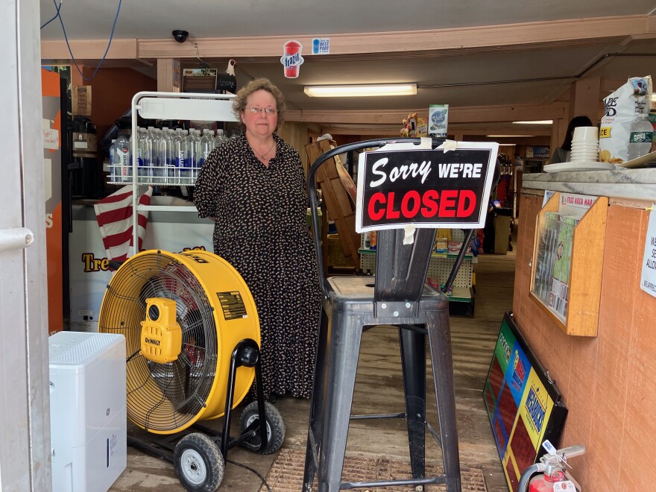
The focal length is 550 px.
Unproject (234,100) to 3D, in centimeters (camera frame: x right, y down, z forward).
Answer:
(-52, -81, 306)

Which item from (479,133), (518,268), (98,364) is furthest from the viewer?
(479,133)

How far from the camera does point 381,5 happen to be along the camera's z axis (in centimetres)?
415

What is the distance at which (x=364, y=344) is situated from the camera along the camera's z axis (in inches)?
167

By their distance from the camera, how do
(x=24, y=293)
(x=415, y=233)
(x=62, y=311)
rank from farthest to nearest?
1. (x=62, y=311)
2. (x=415, y=233)
3. (x=24, y=293)

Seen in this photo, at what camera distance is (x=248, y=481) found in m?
2.25

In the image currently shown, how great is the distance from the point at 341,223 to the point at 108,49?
10.2 ft

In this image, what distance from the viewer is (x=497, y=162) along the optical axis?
4.94 ft

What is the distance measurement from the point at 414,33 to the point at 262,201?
284 cm

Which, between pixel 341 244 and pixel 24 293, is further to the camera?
pixel 341 244

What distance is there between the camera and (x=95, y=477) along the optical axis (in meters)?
2.02

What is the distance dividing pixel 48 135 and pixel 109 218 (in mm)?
666

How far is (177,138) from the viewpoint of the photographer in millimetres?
3502

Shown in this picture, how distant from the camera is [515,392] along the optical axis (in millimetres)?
2350

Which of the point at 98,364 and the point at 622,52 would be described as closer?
the point at 98,364

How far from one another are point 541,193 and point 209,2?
2971 millimetres

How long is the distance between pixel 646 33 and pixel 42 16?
192 inches

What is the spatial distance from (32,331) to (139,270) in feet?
4.18

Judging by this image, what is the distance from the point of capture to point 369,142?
4.69 ft

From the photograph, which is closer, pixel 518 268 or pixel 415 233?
pixel 415 233

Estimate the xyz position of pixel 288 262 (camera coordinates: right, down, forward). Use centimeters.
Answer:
(-21, 9, 291)

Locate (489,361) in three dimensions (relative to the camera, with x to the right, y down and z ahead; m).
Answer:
(1.14, 0.82, 3.90)

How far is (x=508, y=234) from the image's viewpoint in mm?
10875
